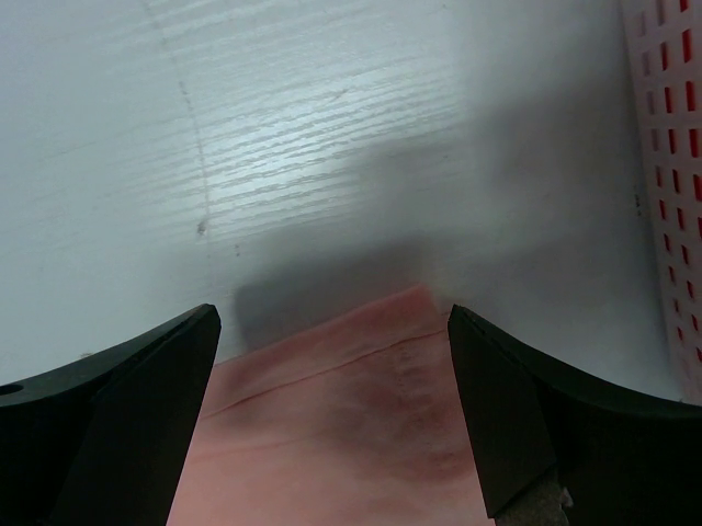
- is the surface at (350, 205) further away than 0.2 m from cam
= no
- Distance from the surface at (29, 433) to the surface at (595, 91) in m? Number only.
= 0.170
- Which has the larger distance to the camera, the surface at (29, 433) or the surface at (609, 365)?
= surface at (609, 365)
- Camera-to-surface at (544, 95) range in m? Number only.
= 0.140
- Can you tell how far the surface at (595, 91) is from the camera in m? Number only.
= 0.139
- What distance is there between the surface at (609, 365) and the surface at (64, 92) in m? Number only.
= 0.220
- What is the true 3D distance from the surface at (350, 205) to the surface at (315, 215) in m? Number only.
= 0.013
